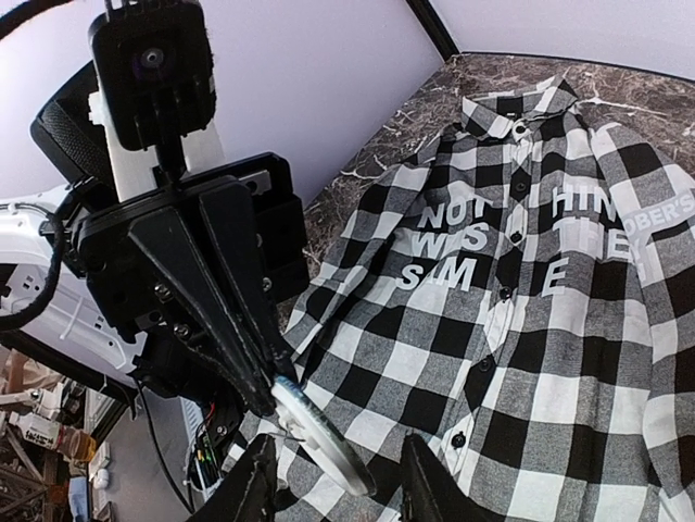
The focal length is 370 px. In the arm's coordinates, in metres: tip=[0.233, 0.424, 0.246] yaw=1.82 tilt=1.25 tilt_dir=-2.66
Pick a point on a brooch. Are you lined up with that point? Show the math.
Brooch: pixel (317, 432)
Spot straight below the gripper: (338, 451)
Gap right in the image ≈ 0.005 m, after correcting for the viewing angle (in raw pixels, the point is left of the landing spot)
Gap up in the image ≈ 0.001 m
Image right, in the arm's axes = (cos(yaw), sin(yaw)) = (cos(1.82), sin(1.82)) = (-0.247, 0.969)
Image up, in the arm's axes = (-sin(yaw), cos(yaw)) = (-0.969, -0.247)
Move = gap right * image right + gap up * image up = 0.005 * (-0.247, 0.969) + 0.001 * (-0.969, -0.247) = (-0.002, 0.005) m
Target = tip + move = (0.233, 0.424) + (-0.002, 0.005) = (0.231, 0.429) m
Distance to move = sqrt((-0.002)^2 + 0.005^2) = 0.005 m
Lined up (within 0.02 m)? 0.005 < 0.02, so yes
